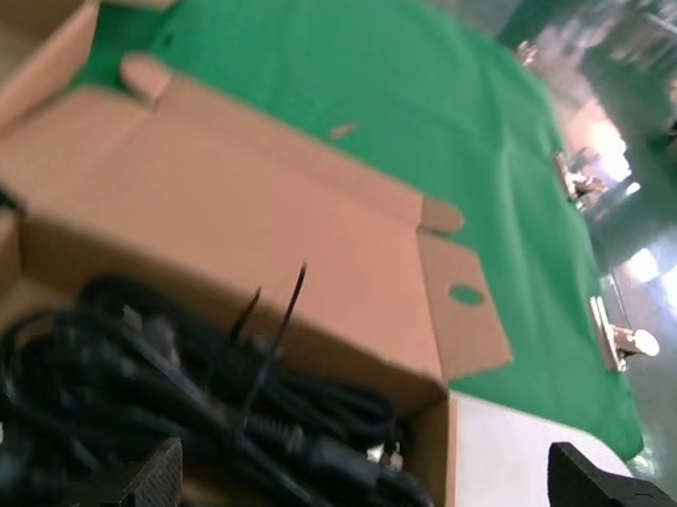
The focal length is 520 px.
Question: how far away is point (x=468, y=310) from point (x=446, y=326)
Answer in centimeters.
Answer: approximately 3.1 cm

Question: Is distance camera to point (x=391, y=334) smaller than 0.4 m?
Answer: yep

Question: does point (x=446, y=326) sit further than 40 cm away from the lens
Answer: nope

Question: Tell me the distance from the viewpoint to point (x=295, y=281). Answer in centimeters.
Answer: approximately 29.6 cm

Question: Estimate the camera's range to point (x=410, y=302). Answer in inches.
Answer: approximately 13.2 in

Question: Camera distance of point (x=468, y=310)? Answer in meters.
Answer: approximately 0.350 m

